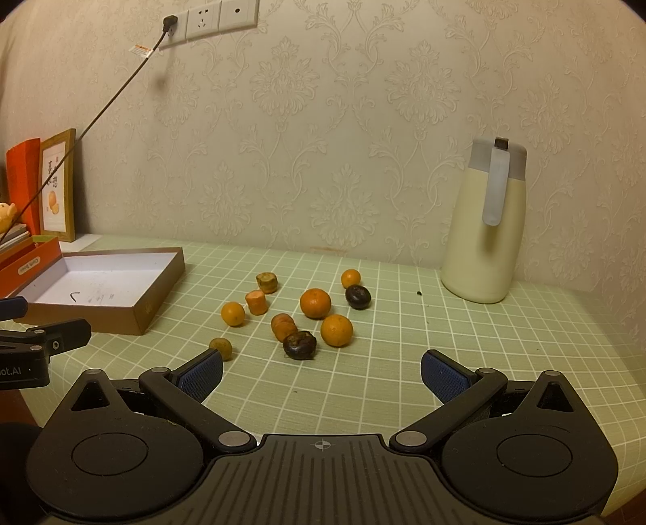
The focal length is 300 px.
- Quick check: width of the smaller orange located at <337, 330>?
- About 4.0 centimeters.
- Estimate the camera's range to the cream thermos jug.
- About 42.3 centimeters from the camera.
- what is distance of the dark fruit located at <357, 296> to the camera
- The camera is 44.8 centimeters from the dark fruit located at <357, 296>.
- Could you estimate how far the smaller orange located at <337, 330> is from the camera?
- The camera is 36.4 centimeters from the smaller orange located at <337, 330>.
